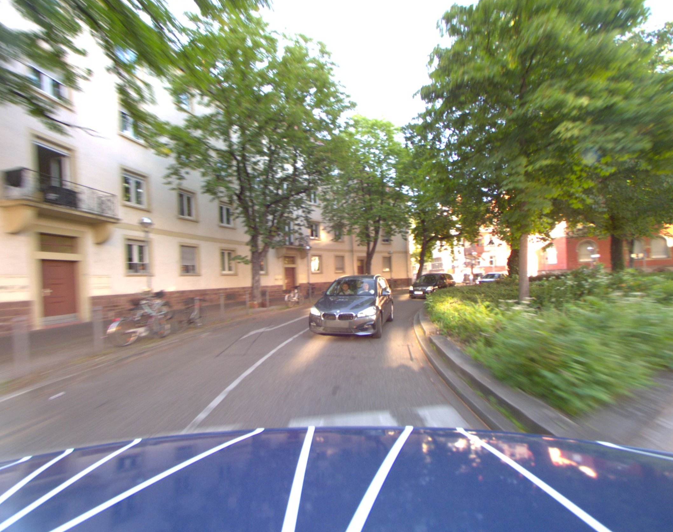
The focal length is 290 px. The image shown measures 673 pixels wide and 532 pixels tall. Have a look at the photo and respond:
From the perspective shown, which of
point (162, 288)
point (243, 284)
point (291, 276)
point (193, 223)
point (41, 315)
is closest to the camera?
point (41, 315)

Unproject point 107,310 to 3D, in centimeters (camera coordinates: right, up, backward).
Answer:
(-918, -179, -1068)

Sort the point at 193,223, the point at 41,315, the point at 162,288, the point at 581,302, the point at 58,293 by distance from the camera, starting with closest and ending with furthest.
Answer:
the point at 581,302 → the point at 41,315 → the point at 58,293 → the point at 162,288 → the point at 193,223

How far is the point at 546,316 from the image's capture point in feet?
24.4

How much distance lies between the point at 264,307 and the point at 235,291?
4.44 metres

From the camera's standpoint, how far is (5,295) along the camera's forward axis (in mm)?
7655

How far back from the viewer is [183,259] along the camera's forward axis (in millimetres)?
14903

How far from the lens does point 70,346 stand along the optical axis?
6885 mm

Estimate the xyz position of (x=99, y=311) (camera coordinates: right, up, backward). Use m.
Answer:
(-9.25, -1.76, -10.34)

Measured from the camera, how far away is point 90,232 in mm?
10352

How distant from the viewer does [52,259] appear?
29.5ft

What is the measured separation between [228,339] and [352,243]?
21975 millimetres

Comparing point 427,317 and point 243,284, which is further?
point 243,284

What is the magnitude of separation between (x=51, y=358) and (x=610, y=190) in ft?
59.8

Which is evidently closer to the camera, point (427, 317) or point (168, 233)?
point (427, 317)

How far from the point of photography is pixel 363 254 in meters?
30.1

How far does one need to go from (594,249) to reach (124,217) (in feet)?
155

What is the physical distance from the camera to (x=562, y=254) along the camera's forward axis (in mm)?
38557

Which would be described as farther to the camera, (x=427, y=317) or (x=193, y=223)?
(x=193, y=223)

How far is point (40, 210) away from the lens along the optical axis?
803cm

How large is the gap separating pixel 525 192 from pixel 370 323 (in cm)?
452

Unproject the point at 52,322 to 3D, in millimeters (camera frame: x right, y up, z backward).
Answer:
(-9802, -1919, -8999)

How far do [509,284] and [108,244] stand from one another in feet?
53.9
